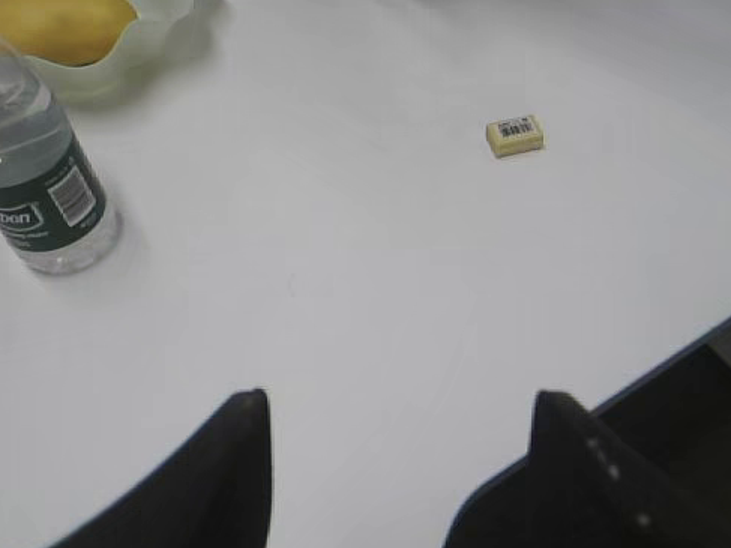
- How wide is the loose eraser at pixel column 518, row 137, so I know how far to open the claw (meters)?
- around 0.024 m
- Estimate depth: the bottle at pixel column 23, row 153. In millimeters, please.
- around 359 mm
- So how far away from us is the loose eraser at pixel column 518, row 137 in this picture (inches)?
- around 18.4 in
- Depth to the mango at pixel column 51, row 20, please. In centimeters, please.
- around 50.3 cm
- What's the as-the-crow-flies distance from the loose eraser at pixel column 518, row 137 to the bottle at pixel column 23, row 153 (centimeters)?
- around 28.2 cm
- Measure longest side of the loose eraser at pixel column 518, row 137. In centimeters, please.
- around 3.5 cm
